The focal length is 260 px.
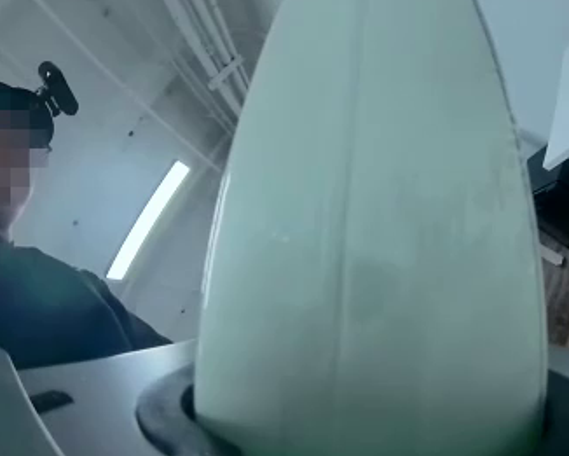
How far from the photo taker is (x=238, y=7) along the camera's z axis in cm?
177.8

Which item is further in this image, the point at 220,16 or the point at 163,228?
the point at 163,228

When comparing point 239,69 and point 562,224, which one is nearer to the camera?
point 562,224

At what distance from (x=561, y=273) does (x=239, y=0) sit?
115.14 inches

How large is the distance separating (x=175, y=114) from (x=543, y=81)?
3.21 m

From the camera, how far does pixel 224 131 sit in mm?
3369

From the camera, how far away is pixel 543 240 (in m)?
1.11

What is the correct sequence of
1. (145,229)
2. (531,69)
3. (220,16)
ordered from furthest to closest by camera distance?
(145,229)
(220,16)
(531,69)

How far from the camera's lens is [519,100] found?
3.125ft

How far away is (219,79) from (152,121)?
44.47 inches

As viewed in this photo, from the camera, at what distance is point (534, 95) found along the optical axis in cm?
85.0

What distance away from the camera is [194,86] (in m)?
2.29

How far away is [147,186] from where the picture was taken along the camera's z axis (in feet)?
9.74

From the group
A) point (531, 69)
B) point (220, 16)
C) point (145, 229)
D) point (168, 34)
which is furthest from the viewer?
point (145, 229)

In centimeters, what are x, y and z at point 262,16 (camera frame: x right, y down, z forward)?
(-26.2, -160.2, 171.4)

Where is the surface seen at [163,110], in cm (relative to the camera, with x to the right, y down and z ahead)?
(-132.2, -116.9, 263.3)

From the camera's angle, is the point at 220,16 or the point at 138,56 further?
the point at 138,56

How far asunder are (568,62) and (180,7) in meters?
1.95

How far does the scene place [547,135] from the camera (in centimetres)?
98.6

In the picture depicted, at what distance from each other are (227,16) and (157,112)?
1.20 meters

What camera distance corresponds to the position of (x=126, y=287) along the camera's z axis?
335.9 centimetres

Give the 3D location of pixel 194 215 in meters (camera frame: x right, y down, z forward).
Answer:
(-1.219, -0.150, 3.665)

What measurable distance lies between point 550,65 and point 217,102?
2722mm
